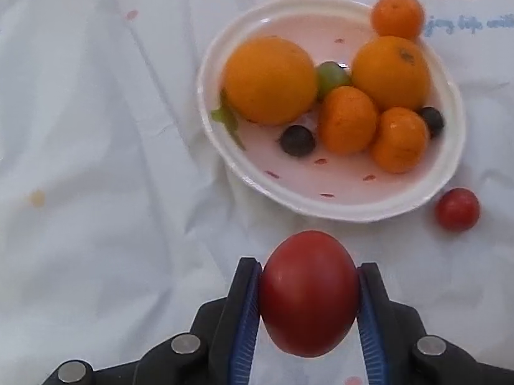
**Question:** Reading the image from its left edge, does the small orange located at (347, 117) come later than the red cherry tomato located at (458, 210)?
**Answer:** no

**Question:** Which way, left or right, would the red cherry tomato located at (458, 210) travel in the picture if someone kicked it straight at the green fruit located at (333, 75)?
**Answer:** left

